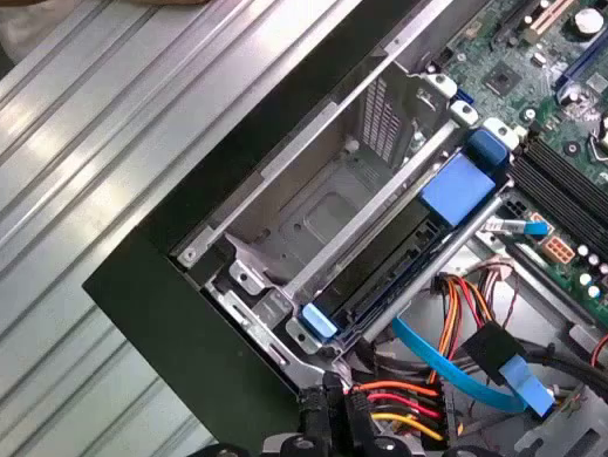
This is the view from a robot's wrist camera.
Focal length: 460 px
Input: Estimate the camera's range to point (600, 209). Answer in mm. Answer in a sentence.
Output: Point (600, 209) lies at roughly 320 millimeters from the camera.
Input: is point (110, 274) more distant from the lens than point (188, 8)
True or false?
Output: False
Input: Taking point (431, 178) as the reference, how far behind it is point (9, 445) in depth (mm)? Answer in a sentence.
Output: Relative to the camera, point (9, 445) is deeper than point (431, 178) by 92 millimeters.
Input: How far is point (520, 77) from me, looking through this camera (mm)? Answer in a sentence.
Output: Relative to the camera, point (520, 77) sits at a depth of 343 millimeters.
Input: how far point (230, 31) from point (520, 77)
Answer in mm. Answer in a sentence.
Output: A string stretched from point (230, 31) to point (520, 77) would measure 217 millimeters.
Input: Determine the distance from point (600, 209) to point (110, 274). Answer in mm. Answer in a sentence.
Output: The direct distance between point (600, 209) and point (110, 274) works out to 315 millimeters.
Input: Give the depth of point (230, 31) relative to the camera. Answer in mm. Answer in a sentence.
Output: The depth of point (230, 31) is 340 millimeters.
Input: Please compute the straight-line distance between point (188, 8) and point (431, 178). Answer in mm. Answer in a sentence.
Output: A straight line from point (188, 8) to point (431, 178) would be 246 millimeters long.
